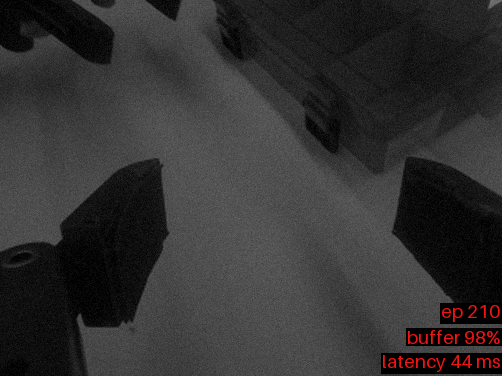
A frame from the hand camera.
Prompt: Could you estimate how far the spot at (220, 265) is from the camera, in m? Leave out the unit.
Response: 0.173

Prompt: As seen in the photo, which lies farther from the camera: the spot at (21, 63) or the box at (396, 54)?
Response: spot at (21, 63)

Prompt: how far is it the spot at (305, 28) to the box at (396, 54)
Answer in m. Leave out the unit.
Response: 0.060

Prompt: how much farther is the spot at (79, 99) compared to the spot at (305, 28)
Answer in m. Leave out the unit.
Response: 0.076

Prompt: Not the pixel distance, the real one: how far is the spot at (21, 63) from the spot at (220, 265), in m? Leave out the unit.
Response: 0.325

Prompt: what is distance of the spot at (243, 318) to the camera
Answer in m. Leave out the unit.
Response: 0.156

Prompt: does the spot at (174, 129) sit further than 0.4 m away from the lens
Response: Nope.

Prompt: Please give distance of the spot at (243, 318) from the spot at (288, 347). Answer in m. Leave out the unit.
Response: 0.023

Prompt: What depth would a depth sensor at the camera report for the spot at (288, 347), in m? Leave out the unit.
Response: 0.145

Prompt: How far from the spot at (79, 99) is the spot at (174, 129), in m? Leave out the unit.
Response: 0.108

